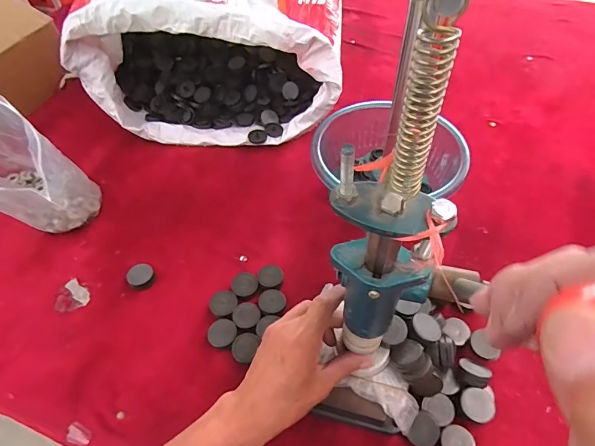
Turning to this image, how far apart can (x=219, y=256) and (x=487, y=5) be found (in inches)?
38.67

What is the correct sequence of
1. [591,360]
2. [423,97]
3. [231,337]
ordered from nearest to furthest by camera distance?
[591,360]
[423,97]
[231,337]

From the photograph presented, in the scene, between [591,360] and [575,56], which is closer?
[591,360]

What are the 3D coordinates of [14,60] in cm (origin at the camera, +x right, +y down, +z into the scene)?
(-52.7, -30.2, 73.2)

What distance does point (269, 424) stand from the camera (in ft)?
1.082

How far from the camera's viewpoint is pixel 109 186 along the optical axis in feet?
2.039

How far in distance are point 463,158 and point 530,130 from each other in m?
0.259

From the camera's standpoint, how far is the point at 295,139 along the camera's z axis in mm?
677

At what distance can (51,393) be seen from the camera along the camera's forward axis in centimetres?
43.5

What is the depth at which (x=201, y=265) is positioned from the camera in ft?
1.747

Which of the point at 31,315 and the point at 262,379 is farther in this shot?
the point at 31,315

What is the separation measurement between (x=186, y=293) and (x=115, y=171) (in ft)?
0.887

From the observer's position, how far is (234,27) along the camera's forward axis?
0.592 metres

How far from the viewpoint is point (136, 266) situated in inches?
20.11

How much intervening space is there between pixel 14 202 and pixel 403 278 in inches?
21.69

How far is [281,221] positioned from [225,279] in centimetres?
12.0

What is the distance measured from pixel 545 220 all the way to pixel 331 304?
399 millimetres

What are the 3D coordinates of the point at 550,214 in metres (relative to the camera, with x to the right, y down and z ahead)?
(0.374, -0.013, 0.560)

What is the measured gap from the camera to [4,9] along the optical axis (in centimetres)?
76.0

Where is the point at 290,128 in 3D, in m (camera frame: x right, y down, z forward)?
(-0.012, -0.163, 0.665)

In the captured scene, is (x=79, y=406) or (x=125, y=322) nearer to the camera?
(x=79, y=406)

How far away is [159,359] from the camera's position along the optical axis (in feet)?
1.465

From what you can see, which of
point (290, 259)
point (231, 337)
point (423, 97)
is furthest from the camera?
point (290, 259)
